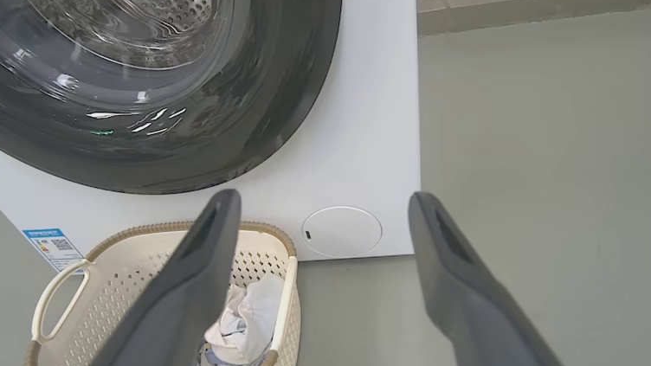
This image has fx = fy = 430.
Q1. Depth to the surface at (310, 173), please. (in centimetres) Number only.
A1. 50.9

Q2. the depth at the surface at (72, 236)? (in centimetres) Number only.
A2. 60.8

Q3. Which is the more faraway one, the surface at (246, 273) or the surface at (561, 115)?
A3. surface at (561, 115)

